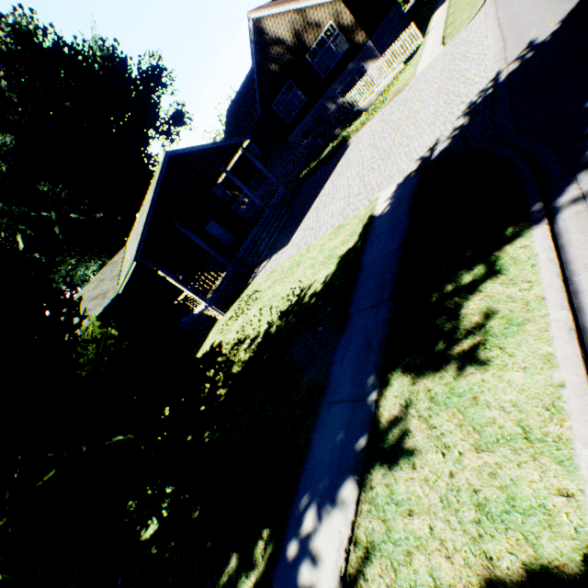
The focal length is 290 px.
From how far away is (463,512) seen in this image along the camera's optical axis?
2479mm

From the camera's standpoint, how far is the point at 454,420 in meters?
2.99

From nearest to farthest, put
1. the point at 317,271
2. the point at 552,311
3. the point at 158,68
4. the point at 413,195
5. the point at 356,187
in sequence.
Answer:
the point at 552,311 < the point at 413,195 < the point at 317,271 < the point at 356,187 < the point at 158,68

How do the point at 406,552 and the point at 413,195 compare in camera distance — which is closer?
the point at 406,552

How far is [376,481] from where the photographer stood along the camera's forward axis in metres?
3.22

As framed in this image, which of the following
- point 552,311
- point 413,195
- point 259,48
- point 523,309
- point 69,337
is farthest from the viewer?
point 259,48

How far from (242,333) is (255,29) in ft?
83.7

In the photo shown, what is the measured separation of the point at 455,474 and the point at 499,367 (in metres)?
1.13

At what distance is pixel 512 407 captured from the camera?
2.68 metres

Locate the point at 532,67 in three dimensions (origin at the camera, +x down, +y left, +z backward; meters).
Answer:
(-4.85, -5.11, -6.30)

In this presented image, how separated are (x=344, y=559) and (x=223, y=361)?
4911mm

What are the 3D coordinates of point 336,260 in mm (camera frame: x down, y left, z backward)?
(-914, -1165, -8016)

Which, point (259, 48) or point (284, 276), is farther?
point (259, 48)

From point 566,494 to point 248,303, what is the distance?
10889 mm

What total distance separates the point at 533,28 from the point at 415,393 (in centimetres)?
1002

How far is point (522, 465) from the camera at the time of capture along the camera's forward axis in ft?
7.79

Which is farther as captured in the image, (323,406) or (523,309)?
(323,406)

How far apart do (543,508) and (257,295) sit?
10.4m

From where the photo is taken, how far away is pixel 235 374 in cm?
845

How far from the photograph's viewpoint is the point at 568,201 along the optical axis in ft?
12.1

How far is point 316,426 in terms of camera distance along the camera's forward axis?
14.7 feet

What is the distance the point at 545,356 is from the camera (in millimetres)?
2721

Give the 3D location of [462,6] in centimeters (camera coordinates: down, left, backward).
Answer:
(-1519, -892, -1555)
